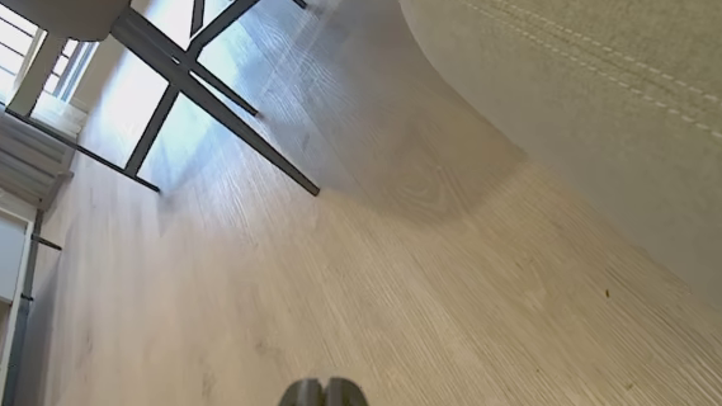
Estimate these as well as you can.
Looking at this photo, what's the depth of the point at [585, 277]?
about 60.7 cm
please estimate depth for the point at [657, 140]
about 25.0 cm
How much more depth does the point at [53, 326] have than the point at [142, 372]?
about 83.2 cm
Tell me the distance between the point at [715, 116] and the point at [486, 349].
about 46.9 cm
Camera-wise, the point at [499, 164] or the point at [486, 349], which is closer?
the point at [486, 349]
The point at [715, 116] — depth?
about 22.5 cm
